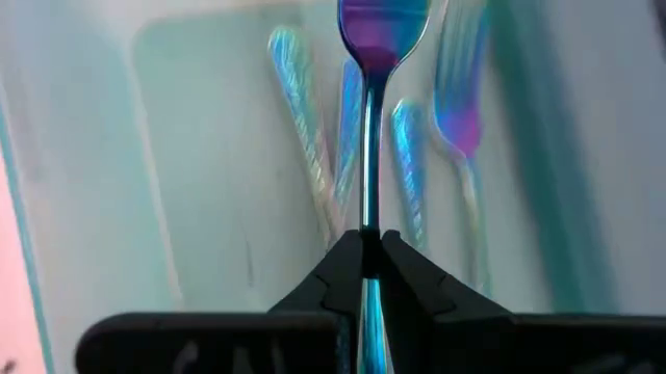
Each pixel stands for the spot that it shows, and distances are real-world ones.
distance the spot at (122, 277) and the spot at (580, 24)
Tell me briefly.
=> Approximately 27.1 cm.
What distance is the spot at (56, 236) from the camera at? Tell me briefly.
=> It's about 14.5 cm away.
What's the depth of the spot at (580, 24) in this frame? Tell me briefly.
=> 18.9 cm, roughly.
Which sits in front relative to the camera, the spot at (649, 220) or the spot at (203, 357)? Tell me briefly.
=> The spot at (203, 357) is closest.
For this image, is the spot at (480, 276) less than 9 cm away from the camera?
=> No.
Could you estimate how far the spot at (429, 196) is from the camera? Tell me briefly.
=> Roughly 16.8 cm from the viewpoint.
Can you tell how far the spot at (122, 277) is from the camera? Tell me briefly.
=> It's roughly 14.8 cm from the lens.
